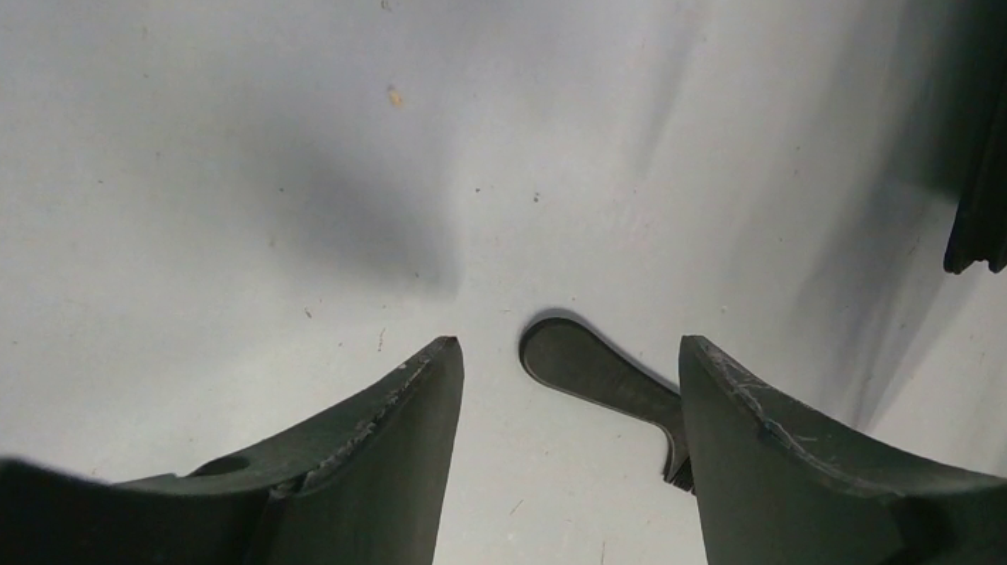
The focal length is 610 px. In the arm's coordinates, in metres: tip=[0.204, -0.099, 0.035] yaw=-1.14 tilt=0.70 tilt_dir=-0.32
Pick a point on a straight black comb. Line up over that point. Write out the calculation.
Straight black comb: at (572, 363)
Where the gripper would land: (517, 307)
Offset right in the image ≈ 0.018 m
Offset up in the image ≈ -0.024 m
Image right, in the arm's axes = (cos(yaw), sin(yaw)) = (cos(-1.14), sin(-1.14)) = (0.418, -0.909)
Image up, in the arm's axes = (-sin(yaw), cos(yaw)) = (0.909, 0.418)
Move = offset right * image right + offset up * image up = 0.018 * (0.418, -0.909) + (-0.024) * (0.909, 0.418) = (-0.014, -0.026) m
New position = tip + move = (0.204, -0.099) + (-0.014, -0.026) = (0.190, -0.125) m
Distance to move = sqrt((-0.014)^2 + (-0.026)^2) = 0.030 m
Lined up before moving (within 0.02 m)? 0.030 >= 0.02, so no
